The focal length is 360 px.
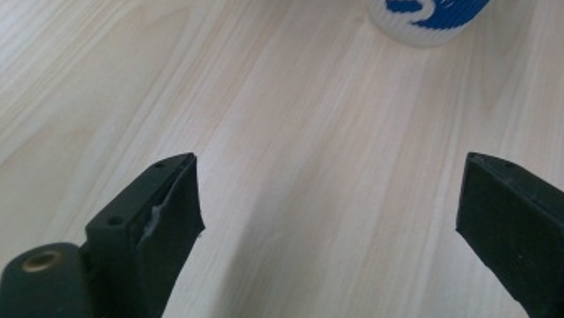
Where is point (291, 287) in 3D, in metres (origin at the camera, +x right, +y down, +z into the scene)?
(0.004, 0.051, 0.142)

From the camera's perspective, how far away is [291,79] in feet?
0.578

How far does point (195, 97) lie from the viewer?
17.0 cm

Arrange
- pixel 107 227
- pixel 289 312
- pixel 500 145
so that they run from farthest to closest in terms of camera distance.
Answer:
pixel 500 145 → pixel 289 312 → pixel 107 227

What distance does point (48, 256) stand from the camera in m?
0.065

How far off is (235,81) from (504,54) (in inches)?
5.81

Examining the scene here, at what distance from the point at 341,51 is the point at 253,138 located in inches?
2.66

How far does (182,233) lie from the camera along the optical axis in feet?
0.285

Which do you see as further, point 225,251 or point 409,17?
point 409,17

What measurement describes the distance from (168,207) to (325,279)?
8.6cm

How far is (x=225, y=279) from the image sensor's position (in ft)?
0.464

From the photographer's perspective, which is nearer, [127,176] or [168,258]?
[168,258]

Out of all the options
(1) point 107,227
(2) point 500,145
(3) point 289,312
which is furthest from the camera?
(2) point 500,145

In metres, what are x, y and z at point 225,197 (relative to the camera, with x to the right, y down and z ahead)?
(-0.024, 0.016, 0.153)

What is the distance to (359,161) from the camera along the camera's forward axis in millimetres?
162

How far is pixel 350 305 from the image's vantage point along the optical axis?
141 millimetres

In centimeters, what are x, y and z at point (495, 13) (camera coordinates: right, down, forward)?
(12.6, -8.5, 20.1)

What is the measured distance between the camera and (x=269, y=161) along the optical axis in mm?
160

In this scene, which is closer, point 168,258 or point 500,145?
point 168,258

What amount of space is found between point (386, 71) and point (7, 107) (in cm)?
17.9

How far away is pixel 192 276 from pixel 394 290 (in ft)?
0.265

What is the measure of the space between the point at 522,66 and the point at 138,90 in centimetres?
20.1

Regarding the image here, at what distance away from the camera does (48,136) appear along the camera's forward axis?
158 millimetres
